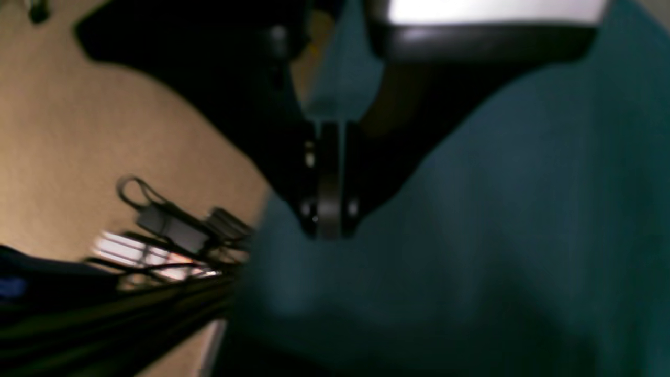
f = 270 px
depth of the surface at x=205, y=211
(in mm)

862 mm.

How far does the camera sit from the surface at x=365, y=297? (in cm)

14 cm.

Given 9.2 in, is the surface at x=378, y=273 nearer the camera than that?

Yes.

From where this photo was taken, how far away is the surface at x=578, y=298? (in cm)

16 cm.

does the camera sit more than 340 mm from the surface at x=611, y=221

No.

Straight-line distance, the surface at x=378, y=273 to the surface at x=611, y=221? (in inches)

6 in.

